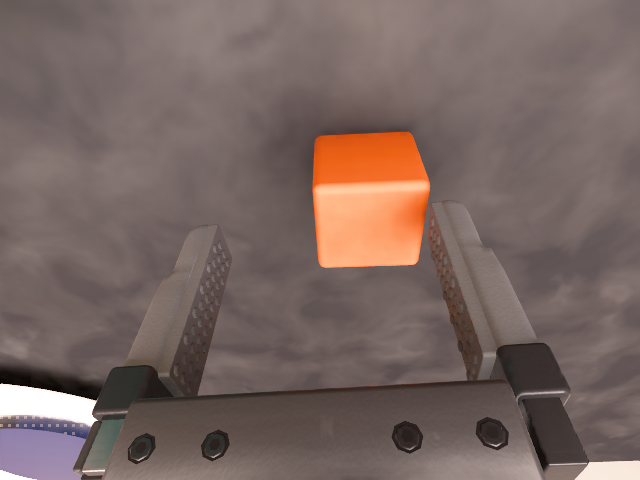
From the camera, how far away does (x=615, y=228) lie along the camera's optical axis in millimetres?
189

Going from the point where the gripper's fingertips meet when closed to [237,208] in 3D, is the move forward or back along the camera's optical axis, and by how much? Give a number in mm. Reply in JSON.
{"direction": "forward", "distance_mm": 53}

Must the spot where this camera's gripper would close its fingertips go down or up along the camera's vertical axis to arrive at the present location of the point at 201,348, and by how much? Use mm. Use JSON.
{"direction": "down", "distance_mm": 33}

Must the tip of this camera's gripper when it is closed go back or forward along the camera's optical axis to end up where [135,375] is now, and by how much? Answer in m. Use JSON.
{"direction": "back", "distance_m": 0.046}

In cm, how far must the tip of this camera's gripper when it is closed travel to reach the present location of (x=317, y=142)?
4.2

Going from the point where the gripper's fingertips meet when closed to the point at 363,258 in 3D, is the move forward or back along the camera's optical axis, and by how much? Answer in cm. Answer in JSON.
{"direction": "forward", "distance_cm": 1.9}

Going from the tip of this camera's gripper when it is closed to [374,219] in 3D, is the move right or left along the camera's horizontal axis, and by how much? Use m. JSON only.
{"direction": "right", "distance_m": 0.018}

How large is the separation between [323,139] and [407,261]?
0.059 m

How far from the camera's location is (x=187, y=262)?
114 mm

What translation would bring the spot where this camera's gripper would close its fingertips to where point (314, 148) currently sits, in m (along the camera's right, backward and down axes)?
(-0.004, -0.022, -0.034)

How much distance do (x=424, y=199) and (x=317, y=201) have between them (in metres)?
0.036

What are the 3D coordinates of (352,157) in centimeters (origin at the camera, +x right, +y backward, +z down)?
(1.2, -14.1, -3.0)

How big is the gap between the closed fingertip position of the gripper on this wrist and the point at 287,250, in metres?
0.074

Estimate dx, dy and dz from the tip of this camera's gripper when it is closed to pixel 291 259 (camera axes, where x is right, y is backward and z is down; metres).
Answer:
(-0.017, -0.076, 0.013)

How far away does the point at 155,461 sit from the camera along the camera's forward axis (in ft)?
0.207

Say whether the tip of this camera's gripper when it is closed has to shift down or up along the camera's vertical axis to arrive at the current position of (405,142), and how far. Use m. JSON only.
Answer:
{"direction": "up", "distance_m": 0.035}

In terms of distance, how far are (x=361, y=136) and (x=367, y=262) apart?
0.050 m

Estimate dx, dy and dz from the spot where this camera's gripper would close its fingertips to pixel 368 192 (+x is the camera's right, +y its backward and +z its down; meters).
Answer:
(0.015, 0.002, -0.013)

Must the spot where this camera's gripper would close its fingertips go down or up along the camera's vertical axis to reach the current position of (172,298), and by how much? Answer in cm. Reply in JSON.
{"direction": "down", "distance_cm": 1.9}

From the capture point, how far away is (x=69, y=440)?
0.334 m
